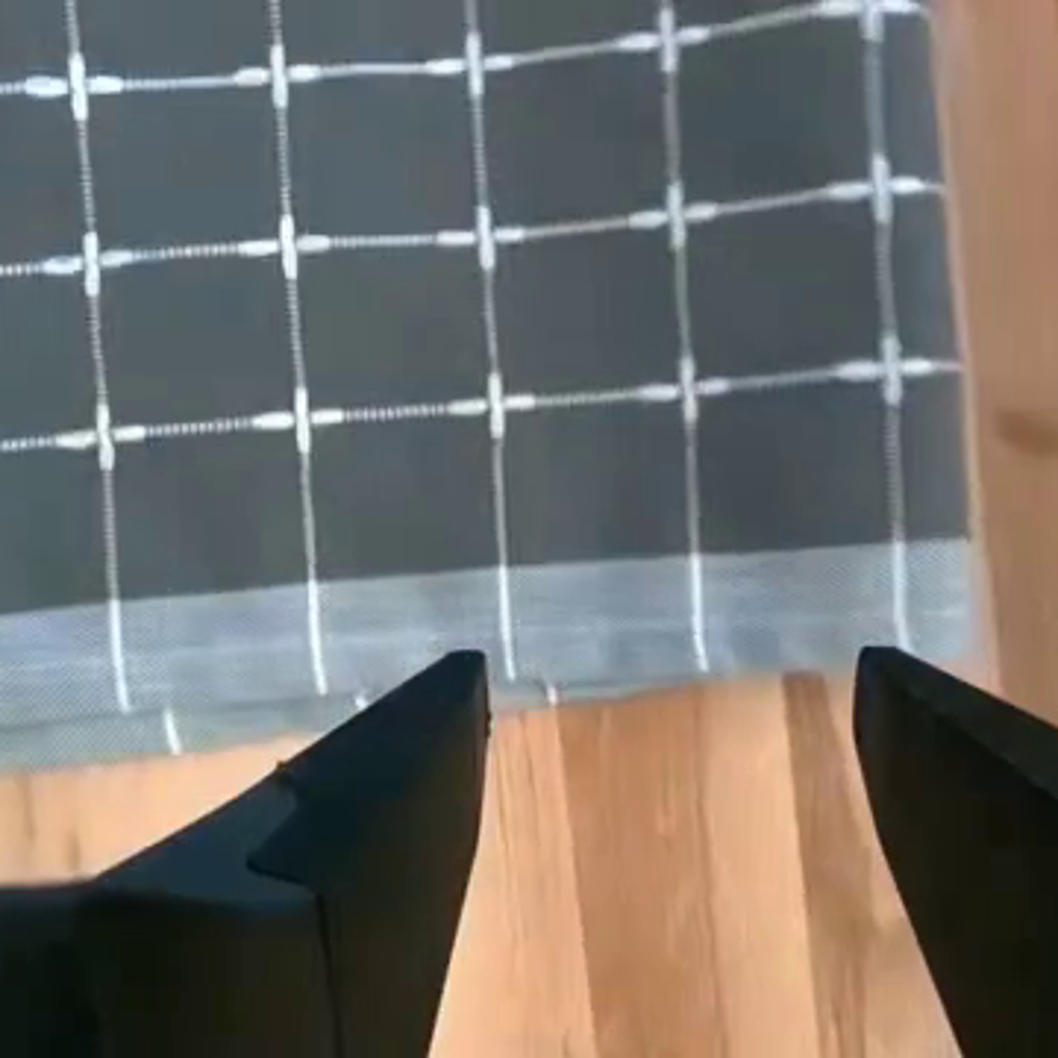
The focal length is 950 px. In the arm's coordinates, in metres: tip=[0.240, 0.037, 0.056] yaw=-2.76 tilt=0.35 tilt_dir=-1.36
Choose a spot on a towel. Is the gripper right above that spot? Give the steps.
Towel: at (298, 383)
Spot straight below the gripper: (626, 626)
Error right in the image ≈ -0.060 m
Error up in the image ≈ 0.044 m
Image right, in the arm's axes = (cos(yaw), sin(yaw)) = (cos(-2.76), sin(-2.76)) = (-0.928, -0.372)
Image up, in the arm's axes = (-sin(yaw), cos(yaw)) = (0.372, -0.928)
Move = error right × image right + error up × image up = -0.060 × (-0.928, -0.372) + 0.044 × (0.372, -0.928) = (0.072, -0.019) m
New position = tip + move = (0.240, 0.037) + (0.072, -0.019) = (0.312, 0.018) m
Length of the move = √(0.072² + (-0.019)²) = 0.074 m
Lined up (within 0.02 m)? 0.074 ≥ 0.02, so no
